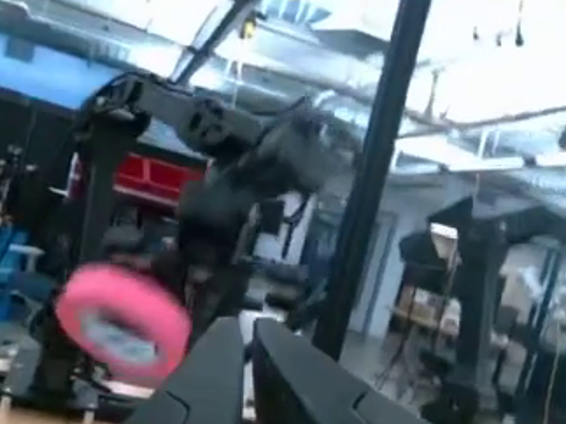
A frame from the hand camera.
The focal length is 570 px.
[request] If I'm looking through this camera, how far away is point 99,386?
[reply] 778 millimeters
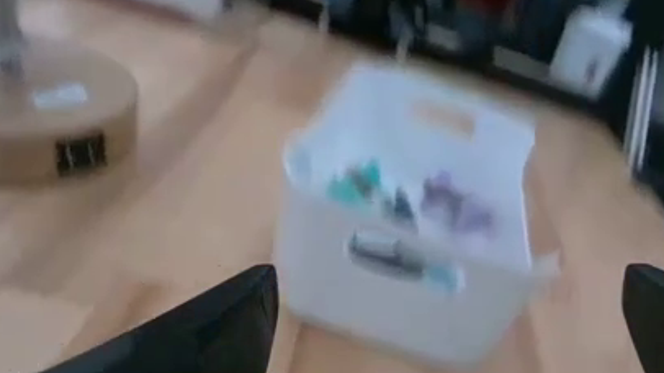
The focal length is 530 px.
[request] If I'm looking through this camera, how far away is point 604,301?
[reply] 366 millimeters
